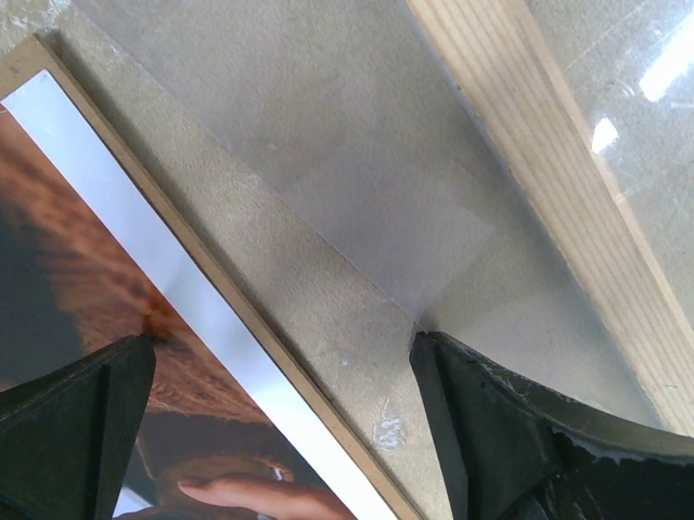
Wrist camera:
Query: L/R offset to the brown backing board at (30, 59) from the tips? Reply in plain English.
Result: It's 5.9 cm to the left.
Query: how far do I still have to push forward to be even with the brown backing board at (30, 59)
Reply in plain English.
Result: Roughly 3.0 cm.
